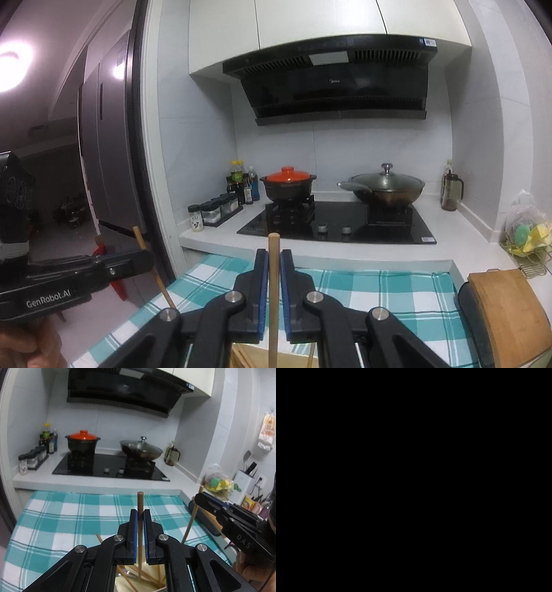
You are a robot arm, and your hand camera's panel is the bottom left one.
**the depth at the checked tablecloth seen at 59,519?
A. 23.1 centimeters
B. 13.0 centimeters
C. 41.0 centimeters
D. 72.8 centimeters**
C

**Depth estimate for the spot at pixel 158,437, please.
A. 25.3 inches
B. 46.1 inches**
B

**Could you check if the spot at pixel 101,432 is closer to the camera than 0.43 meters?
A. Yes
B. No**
B

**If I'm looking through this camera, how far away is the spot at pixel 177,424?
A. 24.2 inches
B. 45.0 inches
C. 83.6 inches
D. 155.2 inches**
B

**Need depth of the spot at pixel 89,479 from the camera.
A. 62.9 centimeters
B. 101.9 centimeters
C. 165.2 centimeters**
A

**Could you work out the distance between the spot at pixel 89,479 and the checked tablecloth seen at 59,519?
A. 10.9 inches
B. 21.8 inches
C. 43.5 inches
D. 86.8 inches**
A

